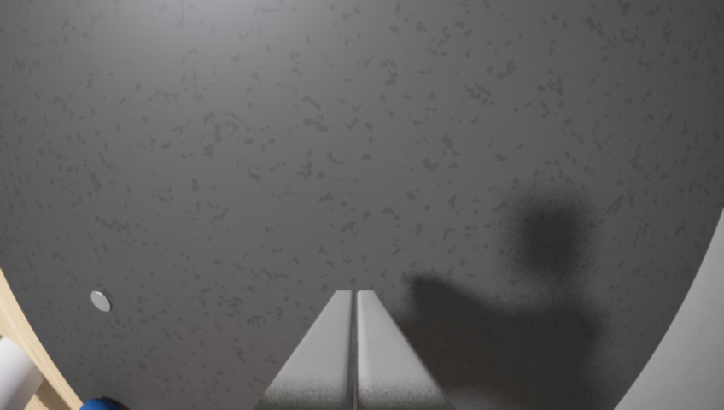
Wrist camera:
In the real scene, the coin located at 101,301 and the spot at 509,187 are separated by 293 millimetres, point to point.
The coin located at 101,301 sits 217 millimetres from the camera.
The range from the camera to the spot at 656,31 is 143 millimetres.
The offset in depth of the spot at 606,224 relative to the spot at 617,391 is -89 millimetres.
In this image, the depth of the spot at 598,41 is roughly 149 millimetres.
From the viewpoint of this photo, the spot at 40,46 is 141 millimetres away.
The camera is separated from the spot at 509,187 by 184 millimetres.
